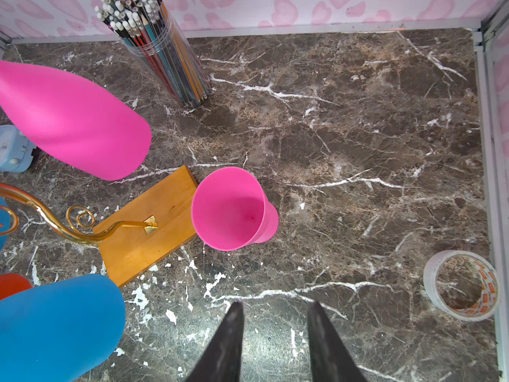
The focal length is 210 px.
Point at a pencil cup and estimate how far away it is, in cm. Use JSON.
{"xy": [164, 53], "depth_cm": 33.2}
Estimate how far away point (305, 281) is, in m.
0.36
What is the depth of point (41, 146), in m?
0.19
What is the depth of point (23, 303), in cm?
15.7
